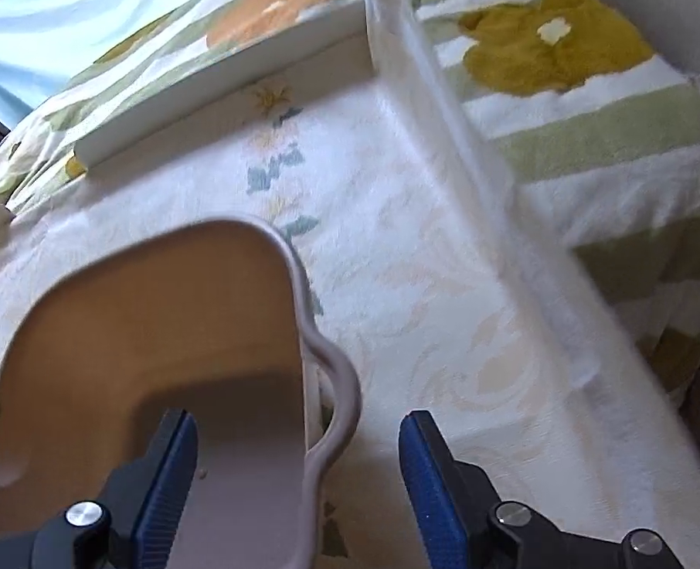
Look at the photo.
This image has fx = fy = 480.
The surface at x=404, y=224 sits 21 centimetres from the camera.
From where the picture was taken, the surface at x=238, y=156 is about 28 centimetres away.
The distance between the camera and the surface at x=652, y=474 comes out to 9 centimetres.
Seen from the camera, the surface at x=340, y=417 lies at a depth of 10 centimetres.
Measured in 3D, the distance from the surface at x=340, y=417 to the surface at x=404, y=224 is 12 centimetres.
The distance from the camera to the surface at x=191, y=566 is 15 centimetres.
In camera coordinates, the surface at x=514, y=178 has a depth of 13 centimetres.
